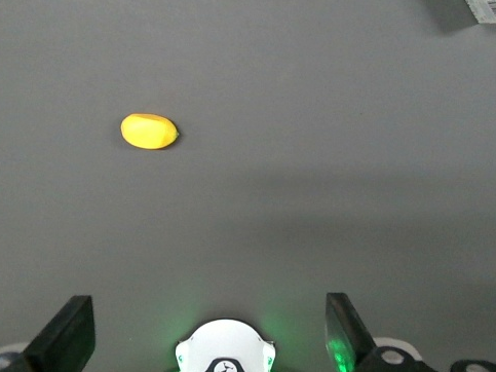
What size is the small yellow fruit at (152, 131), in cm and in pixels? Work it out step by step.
Actual size ≈ 8.9 cm
Edge pixels: (120, 131), (179, 131)
Apparent size = 179 - 120 = 59 px
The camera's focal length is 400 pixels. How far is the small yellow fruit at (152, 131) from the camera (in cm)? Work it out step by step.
Distance = focal length × actual size / apparent size = 400 × 8.9 / 59 = 60.3 cm
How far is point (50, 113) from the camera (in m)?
0.627
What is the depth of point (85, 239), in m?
0.693
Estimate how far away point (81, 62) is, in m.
0.603
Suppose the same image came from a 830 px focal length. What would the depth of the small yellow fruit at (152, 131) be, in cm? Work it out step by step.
Distance = focal length × actual size / apparent size = 830 × 8.9 / 59 = 125.2 cm
